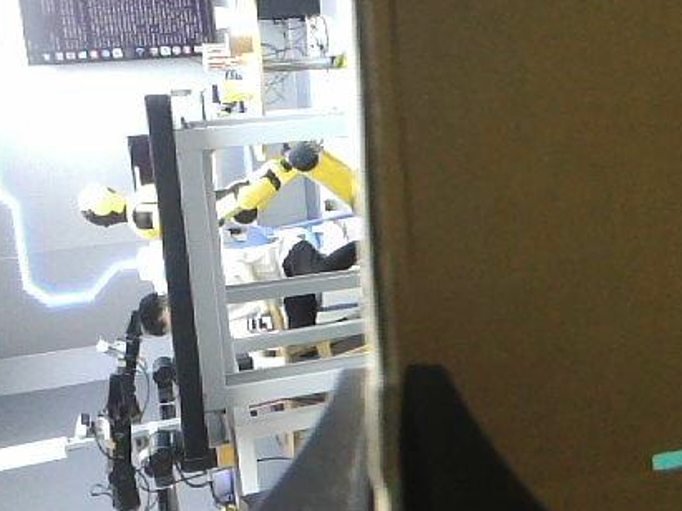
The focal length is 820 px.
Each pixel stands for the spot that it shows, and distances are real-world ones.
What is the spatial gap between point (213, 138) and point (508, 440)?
1.207 m

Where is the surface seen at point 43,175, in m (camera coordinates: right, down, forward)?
(-1.639, -0.452, 4.677)

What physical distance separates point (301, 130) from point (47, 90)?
3.624 m

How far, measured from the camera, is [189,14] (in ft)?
14.934

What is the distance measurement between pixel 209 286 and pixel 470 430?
48.84 inches

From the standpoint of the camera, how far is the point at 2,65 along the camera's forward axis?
4.549 metres

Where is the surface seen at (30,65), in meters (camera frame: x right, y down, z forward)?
(-1.676, -1.037, 4.556)

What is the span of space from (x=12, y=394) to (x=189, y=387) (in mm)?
3885

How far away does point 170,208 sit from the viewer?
4.267 feet

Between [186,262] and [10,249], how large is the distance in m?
3.778

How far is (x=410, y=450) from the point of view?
0.322 ft

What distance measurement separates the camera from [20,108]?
181.12 inches

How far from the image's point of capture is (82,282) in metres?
4.802

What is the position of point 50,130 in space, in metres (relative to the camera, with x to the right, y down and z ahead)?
(-1.592, -0.696, 4.631)

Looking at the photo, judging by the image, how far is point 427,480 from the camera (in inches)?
3.42

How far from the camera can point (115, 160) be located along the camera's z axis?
4684 millimetres

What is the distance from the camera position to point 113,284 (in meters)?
4.815
